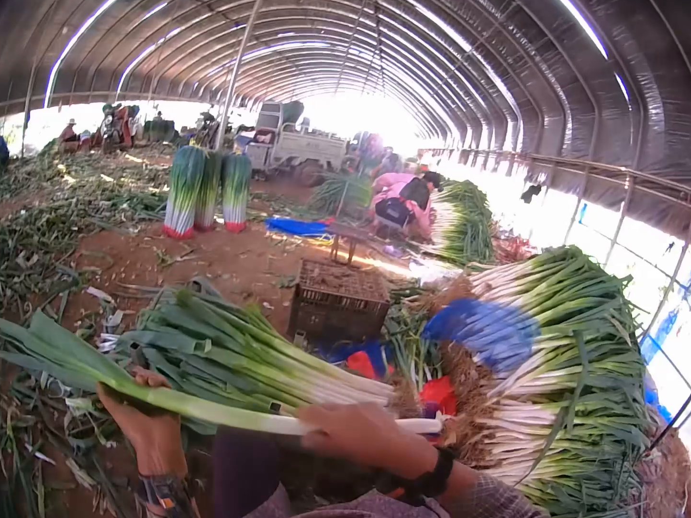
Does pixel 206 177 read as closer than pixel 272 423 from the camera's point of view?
No

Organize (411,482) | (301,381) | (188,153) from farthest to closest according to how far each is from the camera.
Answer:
(188,153), (301,381), (411,482)

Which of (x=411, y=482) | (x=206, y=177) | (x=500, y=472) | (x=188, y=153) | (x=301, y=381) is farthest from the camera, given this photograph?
(x=206, y=177)

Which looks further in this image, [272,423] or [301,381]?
[301,381]

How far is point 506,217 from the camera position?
16.508ft

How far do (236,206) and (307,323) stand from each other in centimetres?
130.2

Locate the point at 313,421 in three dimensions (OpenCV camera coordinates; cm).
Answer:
(-4.2, 19.6, 31.7)

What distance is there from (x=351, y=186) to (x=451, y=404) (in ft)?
8.493

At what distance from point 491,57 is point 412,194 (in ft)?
13.322

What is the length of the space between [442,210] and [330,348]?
2.448 metres

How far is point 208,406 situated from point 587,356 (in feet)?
3.830

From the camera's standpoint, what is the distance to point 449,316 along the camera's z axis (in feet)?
4.188

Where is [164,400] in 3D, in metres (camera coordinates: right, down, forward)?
(-0.223, 0.166, 0.276)

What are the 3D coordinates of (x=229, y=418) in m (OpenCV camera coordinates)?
(-0.142, 0.187, 0.295)

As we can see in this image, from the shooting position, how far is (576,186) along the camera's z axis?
3169 mm

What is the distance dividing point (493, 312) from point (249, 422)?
1.052m

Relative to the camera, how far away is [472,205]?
3.346 meters

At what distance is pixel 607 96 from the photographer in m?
2.113

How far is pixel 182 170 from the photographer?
5.595ft

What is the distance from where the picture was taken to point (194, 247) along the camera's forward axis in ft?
6.181

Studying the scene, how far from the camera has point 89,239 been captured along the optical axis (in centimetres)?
132.7

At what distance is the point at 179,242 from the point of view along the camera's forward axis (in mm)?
1875
